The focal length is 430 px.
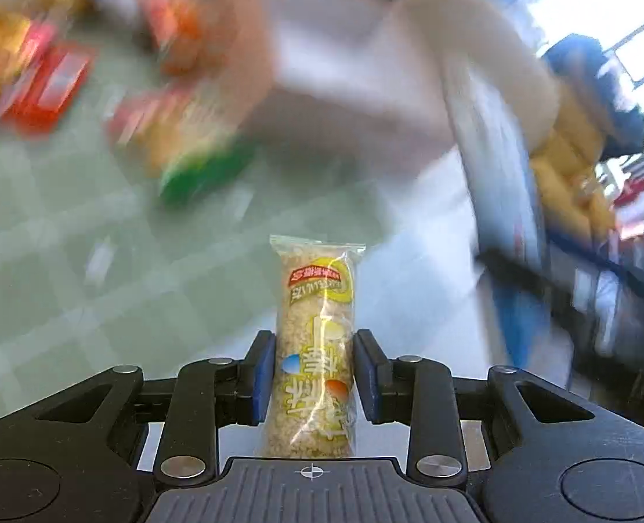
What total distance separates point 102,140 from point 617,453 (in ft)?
0.88

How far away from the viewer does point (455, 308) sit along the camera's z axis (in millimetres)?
364

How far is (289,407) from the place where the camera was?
0.385 ft

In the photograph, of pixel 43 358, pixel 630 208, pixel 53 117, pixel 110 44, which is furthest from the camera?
pixel 630 208

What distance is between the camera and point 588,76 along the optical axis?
5.634 ft

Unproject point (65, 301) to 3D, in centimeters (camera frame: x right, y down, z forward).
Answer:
(-12.2, 2.1, 18.2)

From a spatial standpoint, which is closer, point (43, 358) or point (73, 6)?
point (43, 358)

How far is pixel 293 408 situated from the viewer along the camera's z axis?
0.383ft

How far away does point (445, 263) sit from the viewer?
38.0cm

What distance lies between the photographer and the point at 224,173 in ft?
0.86

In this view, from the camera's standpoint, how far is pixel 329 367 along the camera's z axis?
125 mm

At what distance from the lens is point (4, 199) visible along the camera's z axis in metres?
0.18

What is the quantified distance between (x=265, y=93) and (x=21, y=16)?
0.17 meters

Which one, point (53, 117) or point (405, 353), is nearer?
point (53, 117)

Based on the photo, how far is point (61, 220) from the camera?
0.636ft

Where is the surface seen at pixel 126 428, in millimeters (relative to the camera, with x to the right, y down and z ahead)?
(-38, 33, 75)

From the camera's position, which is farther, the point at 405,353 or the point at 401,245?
the point at 401,245

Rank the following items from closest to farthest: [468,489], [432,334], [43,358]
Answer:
[468,489] < [43,358] < [432,334]

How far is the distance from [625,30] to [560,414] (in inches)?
186.87

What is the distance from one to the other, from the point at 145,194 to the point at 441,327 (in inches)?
9.68

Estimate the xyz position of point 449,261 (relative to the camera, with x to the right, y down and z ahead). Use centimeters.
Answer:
(11.6, 0.1, 38.4)

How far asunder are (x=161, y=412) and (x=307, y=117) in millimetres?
220

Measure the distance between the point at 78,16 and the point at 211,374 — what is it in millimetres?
271
